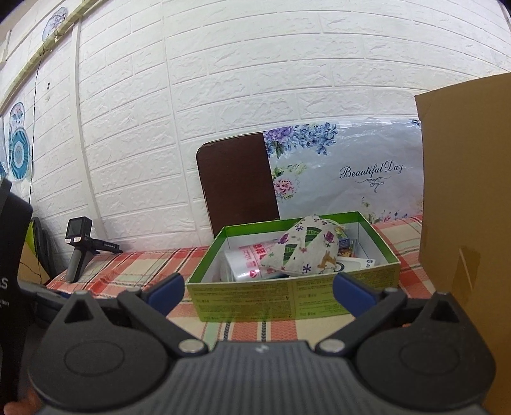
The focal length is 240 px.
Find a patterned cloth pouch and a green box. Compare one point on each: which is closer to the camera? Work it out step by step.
Patterned cloth pouch: pixel (307, 250), depth ≈ 32.5 cm
Green box: pixel (299, 297), depth ≈ 28.0 cm
Depths: 28.0 < 32.5
Answer: green box
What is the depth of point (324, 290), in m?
0.27
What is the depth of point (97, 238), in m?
0.63
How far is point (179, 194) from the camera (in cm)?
58.5
